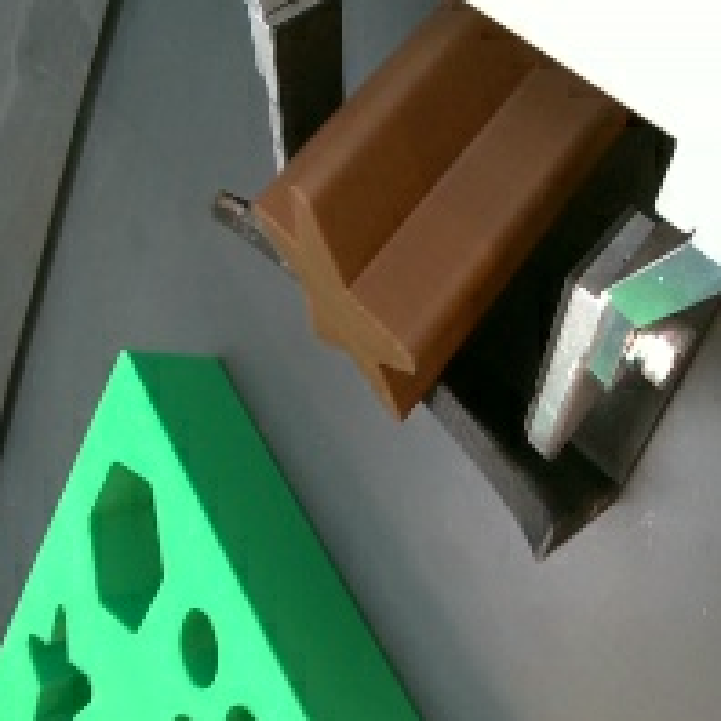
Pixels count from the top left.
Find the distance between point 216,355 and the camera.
280 millimeters
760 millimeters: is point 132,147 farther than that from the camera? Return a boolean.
false
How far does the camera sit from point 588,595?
177 millimeters
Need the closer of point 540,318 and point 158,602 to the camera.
point 540,318
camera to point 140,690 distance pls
226 millimeters
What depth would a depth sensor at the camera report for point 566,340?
110 millimeters
